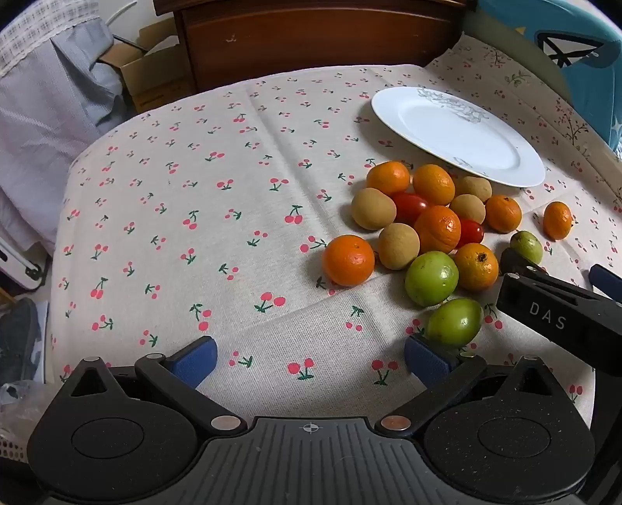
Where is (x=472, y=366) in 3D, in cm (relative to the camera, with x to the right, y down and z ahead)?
(5.5, 3.4, 8.4)

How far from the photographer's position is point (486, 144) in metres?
0.256

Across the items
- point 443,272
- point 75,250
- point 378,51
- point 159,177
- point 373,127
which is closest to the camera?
point 443,272

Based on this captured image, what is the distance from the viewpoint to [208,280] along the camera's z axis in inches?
6.85

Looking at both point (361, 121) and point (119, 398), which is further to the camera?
point (361, 121)

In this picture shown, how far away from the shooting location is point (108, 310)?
160 mm

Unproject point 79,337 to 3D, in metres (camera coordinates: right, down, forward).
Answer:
(-0.158, 0.048, 0.147)

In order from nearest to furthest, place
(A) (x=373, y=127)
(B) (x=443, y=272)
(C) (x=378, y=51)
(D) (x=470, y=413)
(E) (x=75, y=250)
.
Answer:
1. (D) (x=470, y=413)
2. (B) (x=443, y=272)
3. (E) (x=75, y=250)
4. (A) (x=373, y=127)
5. (C) (x=378, y=51)

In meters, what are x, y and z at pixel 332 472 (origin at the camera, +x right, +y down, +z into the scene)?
(0.004, 0.040, 0.046)

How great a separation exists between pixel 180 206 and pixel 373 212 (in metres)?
0.147

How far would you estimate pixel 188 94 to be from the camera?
0.460 metres

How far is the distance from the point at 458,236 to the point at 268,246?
0.123 meters

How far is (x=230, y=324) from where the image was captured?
0.158m

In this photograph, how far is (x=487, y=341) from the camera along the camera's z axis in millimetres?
147

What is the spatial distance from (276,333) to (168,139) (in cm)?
24.6

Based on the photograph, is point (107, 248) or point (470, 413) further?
point (107, 248)

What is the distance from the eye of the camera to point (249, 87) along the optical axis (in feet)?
1.038

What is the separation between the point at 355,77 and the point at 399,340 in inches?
14.22

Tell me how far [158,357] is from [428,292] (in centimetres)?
13.6

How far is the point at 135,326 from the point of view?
15.5 cm

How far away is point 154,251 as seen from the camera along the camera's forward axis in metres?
0.187

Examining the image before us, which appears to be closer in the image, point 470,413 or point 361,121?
point 470,413

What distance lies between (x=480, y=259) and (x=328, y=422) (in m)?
0.138
